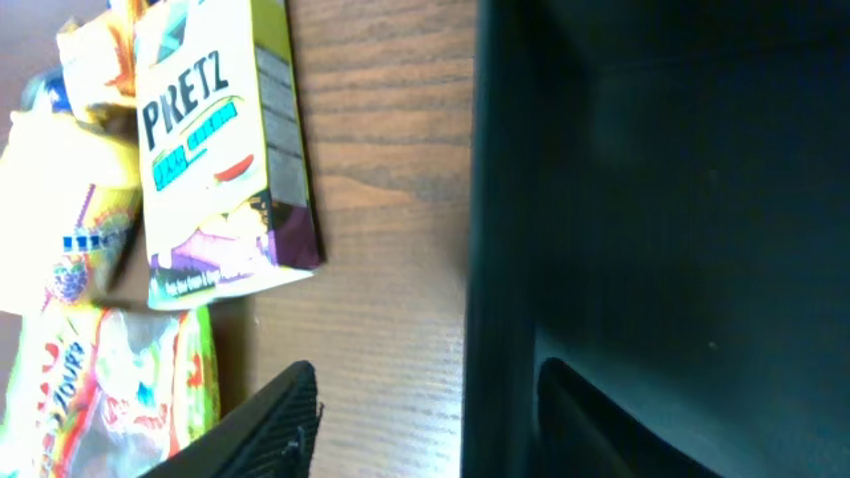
To reach the packet near [229, 217], the hand has to go left.
The axial distance from the jaws to the packet near [229, 217] is 3.3 in.
For the arm to point straight at the packet near [229, 217], its up/down shift in the gripper's own frame is 0.3 in up.
